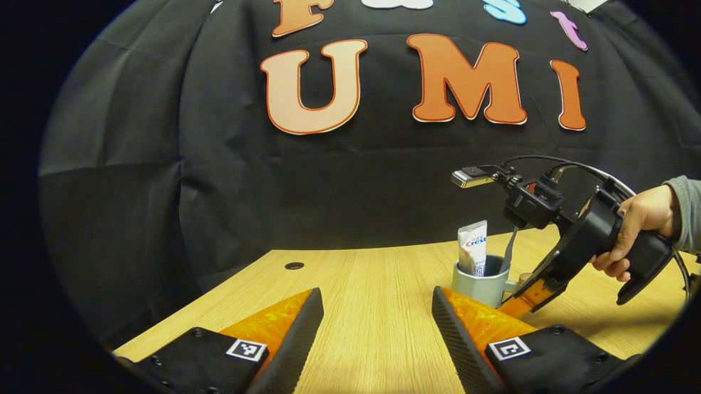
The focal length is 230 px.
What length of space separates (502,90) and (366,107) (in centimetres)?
42.4

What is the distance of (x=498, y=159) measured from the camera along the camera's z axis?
0.576 metres

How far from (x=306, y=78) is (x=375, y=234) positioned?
560mm

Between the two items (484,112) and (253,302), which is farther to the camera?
(484,112)

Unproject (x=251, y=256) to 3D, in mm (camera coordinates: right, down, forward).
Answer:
(-337, 223, 695)

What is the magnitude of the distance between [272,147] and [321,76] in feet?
0.878

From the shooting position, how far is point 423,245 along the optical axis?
0.685 metres

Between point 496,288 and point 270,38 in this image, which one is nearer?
point 496,288

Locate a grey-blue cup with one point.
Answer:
[483,284]

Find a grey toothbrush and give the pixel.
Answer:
(510, 249)

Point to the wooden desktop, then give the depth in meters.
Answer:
(376, 288), 0.486 meters

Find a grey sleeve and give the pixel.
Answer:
(699, 213)

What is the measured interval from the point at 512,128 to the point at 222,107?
0.877 m

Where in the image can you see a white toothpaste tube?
(473,245)

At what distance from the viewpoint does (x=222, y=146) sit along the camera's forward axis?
1.898 feet

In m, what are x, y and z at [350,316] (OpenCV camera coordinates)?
(-0.006, 0.264, 0.388)

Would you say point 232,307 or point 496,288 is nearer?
point 496,288

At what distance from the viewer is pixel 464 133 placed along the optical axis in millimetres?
567

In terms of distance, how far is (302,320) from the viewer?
0.102m

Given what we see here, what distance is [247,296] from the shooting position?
1.482 ft

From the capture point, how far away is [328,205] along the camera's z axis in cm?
66.6

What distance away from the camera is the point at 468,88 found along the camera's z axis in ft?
1.694
